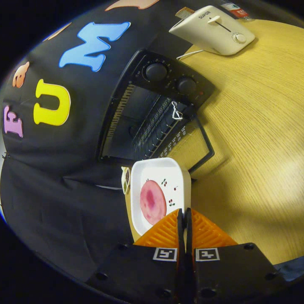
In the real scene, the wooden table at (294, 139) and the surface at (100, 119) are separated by 0.824 m, point to point.
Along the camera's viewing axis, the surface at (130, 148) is 0.425 m out.
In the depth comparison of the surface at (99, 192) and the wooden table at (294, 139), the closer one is the wooden table at (294, 139).
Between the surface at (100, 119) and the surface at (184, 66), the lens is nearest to the surface at (184, 66).
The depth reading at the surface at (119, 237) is 0.708 m.
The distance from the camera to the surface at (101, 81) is 0.577 m.
